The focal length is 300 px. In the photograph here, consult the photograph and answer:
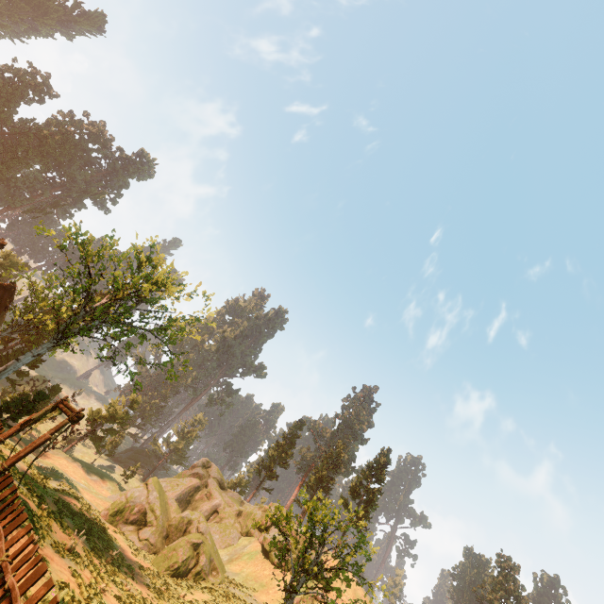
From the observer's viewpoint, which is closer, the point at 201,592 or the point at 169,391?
the point at 201,592

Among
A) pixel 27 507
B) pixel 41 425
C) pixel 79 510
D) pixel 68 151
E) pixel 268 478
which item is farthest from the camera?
pixel 68 151

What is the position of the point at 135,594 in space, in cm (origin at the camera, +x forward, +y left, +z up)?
(1683, 928, -1628)

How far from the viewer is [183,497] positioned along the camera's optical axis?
133ft

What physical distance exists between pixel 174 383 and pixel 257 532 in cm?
4718

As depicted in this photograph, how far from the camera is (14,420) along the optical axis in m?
19.0

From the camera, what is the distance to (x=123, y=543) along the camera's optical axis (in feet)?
86.0

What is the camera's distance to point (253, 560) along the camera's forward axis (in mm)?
33062

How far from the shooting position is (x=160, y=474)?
73.6 meters

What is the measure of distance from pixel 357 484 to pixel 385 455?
6.74m

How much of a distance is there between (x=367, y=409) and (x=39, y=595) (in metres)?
75.4

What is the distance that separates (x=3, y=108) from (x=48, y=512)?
75264 millimetres

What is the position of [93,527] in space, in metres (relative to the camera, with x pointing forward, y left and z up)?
(22.81, 15.72, -17.00)

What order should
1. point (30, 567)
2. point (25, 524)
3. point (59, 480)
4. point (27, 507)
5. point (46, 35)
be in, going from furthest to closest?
point (46, 35) > point (59, 480) > point (27, 507) > point (25, 524) > point (30, 567)

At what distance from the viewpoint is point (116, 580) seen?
1590 cm

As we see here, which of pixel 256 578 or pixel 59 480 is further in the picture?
pixel 256 578

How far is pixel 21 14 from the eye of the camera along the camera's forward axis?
250 ft

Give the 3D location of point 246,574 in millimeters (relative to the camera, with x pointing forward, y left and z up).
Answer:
(31031, 5673, -27977)

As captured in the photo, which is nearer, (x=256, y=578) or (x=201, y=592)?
(x=201, y=592)

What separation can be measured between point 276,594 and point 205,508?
47.8ft

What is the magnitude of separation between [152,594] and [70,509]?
808 cm

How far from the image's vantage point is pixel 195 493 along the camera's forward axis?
4238cm

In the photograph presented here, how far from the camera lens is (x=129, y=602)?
1477 cm
